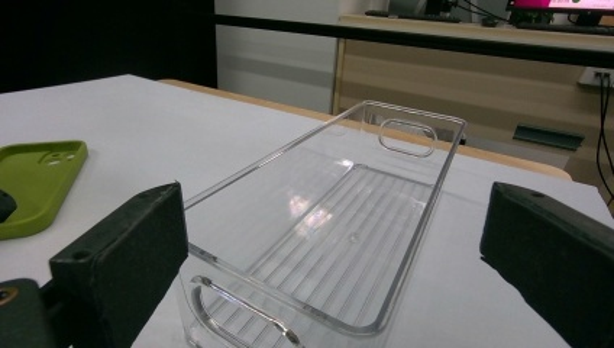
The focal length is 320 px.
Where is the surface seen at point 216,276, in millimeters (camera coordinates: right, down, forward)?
(-34, 39, 120)

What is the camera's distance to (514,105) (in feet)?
3.990

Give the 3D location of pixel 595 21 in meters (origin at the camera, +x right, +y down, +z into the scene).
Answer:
(1.185, -0.626, 1.279)

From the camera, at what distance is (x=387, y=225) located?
25.8 cm

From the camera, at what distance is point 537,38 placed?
3.594 ft

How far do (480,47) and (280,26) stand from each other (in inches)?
28.38

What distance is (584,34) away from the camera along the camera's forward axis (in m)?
1.143

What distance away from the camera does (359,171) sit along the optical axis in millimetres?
339

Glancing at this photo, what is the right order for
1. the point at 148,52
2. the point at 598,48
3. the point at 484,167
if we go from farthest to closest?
1. the point at 148,52
2. the point at 598,48
3. the point at 484,167

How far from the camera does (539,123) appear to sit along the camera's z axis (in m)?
1.201

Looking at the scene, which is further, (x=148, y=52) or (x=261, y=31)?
(x=261, y=31)

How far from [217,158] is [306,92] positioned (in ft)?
4.468

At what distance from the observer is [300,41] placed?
5.079 ft

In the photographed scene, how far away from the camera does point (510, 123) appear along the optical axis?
1252 mm

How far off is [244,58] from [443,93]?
3.503ft

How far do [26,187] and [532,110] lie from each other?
4.814ft

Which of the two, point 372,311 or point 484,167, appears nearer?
point 372,311
